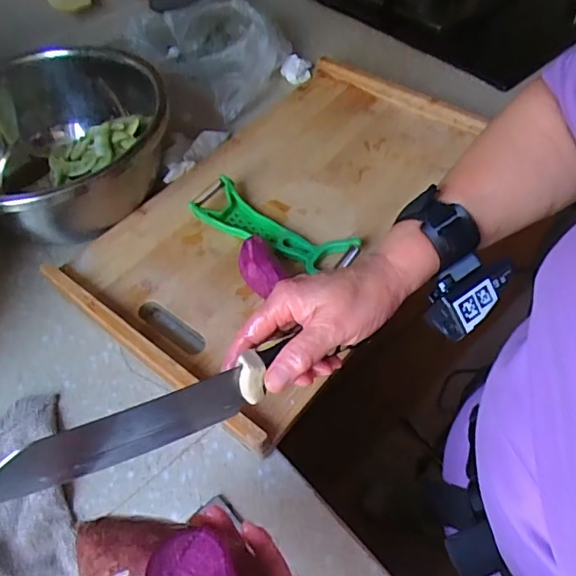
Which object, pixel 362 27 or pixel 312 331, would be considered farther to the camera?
pixel 362 27

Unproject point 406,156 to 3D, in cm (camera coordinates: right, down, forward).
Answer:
(14.4, -16.0, 60.9)

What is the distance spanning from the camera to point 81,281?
0.51 meters

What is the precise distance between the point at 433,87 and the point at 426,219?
46.0cm

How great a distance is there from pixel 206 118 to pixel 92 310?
1.398 ft

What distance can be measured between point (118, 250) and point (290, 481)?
0.985 feet

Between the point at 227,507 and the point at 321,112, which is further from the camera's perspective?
the point at 321,112

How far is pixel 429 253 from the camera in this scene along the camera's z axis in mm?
326

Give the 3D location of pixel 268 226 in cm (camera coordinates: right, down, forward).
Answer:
(-2.2, -6.8, 55.2)

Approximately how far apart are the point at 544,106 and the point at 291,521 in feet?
1.17

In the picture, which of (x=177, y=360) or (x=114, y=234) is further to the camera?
(x=114, y=234)

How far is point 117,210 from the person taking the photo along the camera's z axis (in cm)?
54.5

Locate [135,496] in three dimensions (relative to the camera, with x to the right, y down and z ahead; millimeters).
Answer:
(-126, 171, 410)

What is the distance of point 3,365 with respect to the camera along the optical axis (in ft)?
1.59

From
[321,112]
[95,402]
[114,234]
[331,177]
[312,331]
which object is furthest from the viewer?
[321,112]

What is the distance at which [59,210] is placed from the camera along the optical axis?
0.50m

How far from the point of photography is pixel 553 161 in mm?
340

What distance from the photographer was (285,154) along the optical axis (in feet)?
2.03

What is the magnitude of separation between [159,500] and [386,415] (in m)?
0.96

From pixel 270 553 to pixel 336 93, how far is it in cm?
58.5

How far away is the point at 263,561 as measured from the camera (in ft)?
0.96

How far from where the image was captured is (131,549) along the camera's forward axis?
27.2 centimetres

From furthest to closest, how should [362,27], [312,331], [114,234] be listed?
[362,27]
[114,234]
[312,331]
